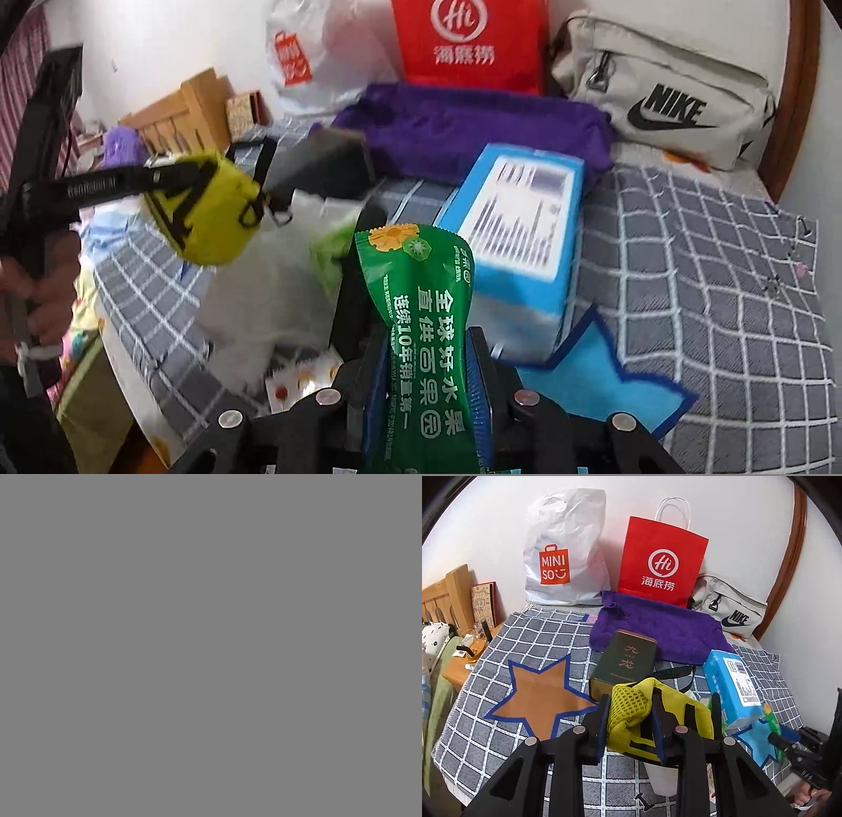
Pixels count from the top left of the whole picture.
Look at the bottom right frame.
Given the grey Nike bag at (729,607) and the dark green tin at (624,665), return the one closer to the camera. dark green tin
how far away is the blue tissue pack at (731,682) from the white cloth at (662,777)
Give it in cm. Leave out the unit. 19.8
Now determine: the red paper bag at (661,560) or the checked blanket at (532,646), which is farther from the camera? red paper bag
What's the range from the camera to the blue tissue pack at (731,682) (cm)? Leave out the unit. 24.8
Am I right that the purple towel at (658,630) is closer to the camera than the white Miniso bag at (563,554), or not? no
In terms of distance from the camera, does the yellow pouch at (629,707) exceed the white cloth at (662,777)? no
